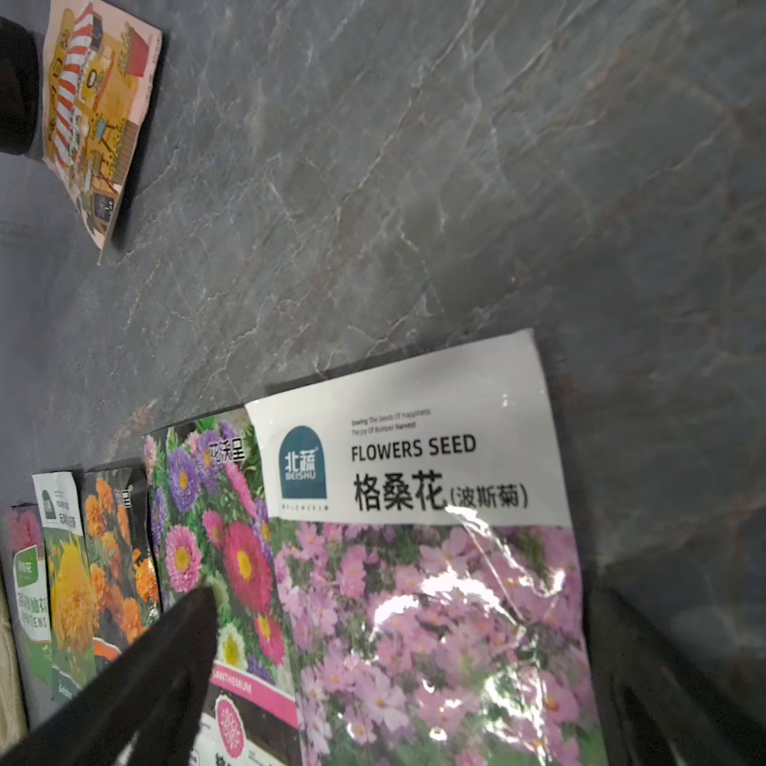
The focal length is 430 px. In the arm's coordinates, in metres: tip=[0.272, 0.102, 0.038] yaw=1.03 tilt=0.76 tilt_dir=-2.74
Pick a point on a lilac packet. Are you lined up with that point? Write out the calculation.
Lilac packet: at (431, 530)
Going straight down, the gripper lands at: (456, 573)
Error right in the picture ≈ -0.007 m
Error up in the picture ≈ 0.008 m
Picture right, in the arm's axes = (cos(yaw), sin(yaw)) = (cos(1.03), sin(1.03)) = (0.515, 0.857)
Picture up, in the arm's axes = (-sin(yaw), cos(yaw)) = (-0.857, 0.515)
Move = error right × picture right + error up × picture up = -0.007 × (0.515, 0.857) + 0.008 × (-0.857, 0.515) = (-0.010, -0.002) m
New position = tip + move = (0.272, 0.102) + (-0.010, -0.002) = (0.262, 0.100) m
Distance to move = √((-0.010)² + (-0.002)²) = 0.010 m
Lined up (within 0.02 m)? 0.010 < 0.02, so yes
